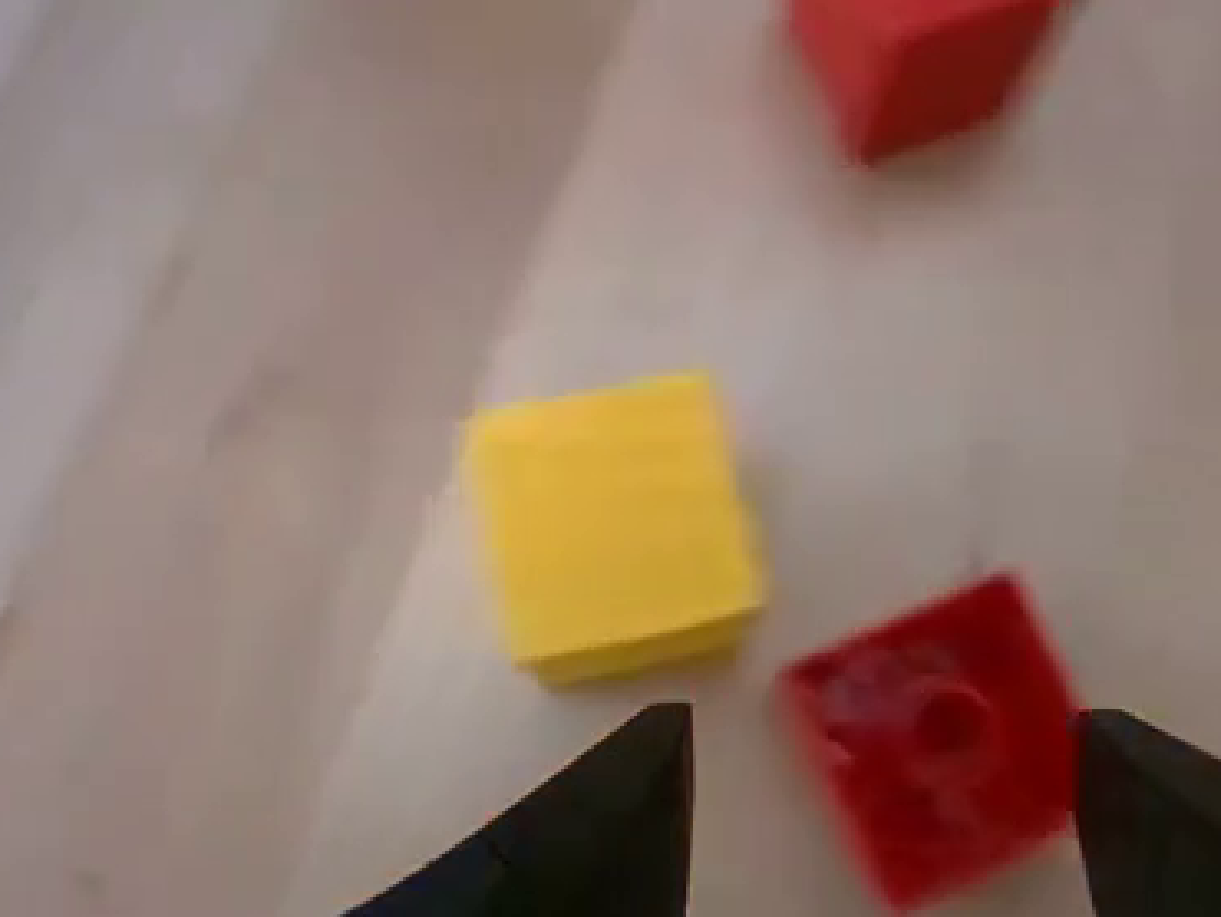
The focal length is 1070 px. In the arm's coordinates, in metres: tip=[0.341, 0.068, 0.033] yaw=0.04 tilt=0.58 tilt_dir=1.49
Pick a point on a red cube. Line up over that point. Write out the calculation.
Red cube: pixel (938, 737)
Going straight down, the gripper lands at: (834, 764)
Offset right in the image ~ 0.013 m
Offset up in the image ~ 0.002 m
Image right, in the arm's axes = (cos(yaw), sin(yaw)) = (cos(0.04), sin(0.04)) = (0.999, 0.040)
Image up, in the arm's axes = (-sin(yaw), cos(yaw)) = (-0.040, 0.999)
Move = offset right * image right + offset up * image up = 0.013 * (0.999, 0.040) + 0.002 * (-0.040, 0.999) = (0.013, 0.003) m
Target = tip + move = (0.341, 0.068) + (0.013, 0.003) = (0.354, 0.071) m
Distance to move = sqrt(0.013**2 + 0.003**2) = 0.013 m
Lined up before the move (within 0.02 m)? 0.013 < 0.02, so yes
